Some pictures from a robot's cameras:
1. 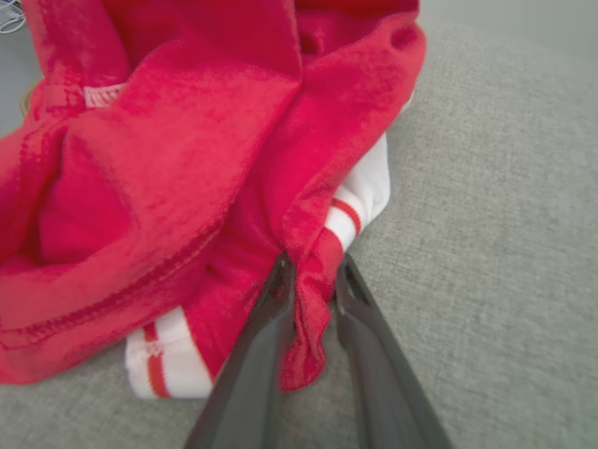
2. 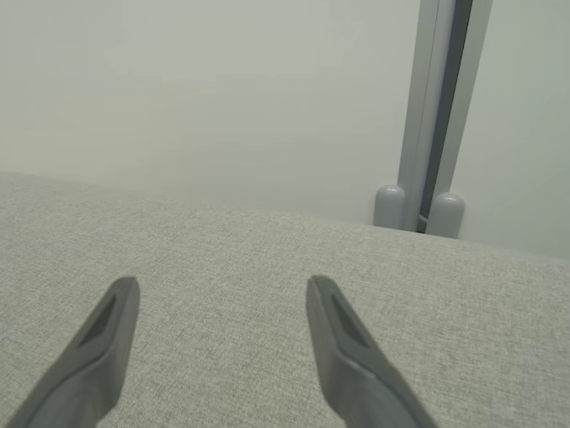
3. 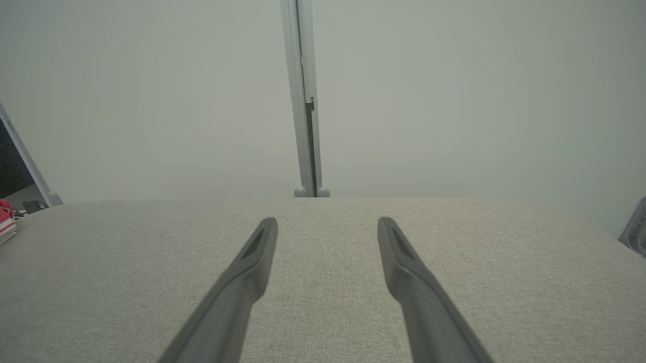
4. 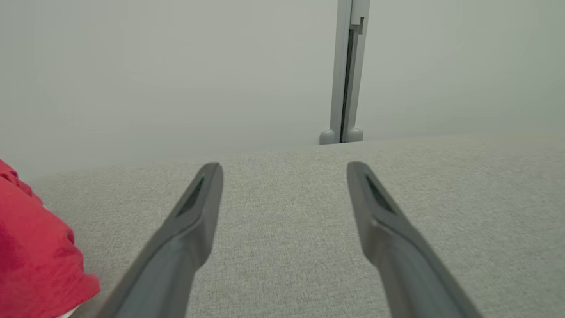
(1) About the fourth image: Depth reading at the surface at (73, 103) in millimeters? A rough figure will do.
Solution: I'd estimate 665 mm.
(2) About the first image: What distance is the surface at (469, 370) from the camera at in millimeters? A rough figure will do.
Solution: Around 77 mm.
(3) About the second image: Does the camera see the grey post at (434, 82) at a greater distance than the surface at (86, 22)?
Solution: no
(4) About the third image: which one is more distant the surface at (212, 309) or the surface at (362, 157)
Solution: The surface at (362, 157) is the farther one.
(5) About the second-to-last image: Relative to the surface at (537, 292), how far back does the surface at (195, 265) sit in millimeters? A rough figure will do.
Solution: That's about 54 mm.
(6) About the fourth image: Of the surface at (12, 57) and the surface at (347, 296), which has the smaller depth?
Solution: the surface at (347, 296)
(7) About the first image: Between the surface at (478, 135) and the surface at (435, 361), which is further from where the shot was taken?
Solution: Probably the surface at (478, 135).
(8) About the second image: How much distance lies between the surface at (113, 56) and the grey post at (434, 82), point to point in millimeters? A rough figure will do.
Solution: About 481 mm, straight-line.
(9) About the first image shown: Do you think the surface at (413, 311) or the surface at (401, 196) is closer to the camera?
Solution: the surface at (413, 311)
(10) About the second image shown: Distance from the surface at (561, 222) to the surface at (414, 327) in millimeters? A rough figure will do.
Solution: That's roughly 439 mm.
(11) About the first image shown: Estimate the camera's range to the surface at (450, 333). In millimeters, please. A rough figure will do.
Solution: It's about 83 mm away.
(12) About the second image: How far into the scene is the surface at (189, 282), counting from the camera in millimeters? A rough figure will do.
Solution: Looks like 240 mm.
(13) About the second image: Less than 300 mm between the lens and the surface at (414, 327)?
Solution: yes
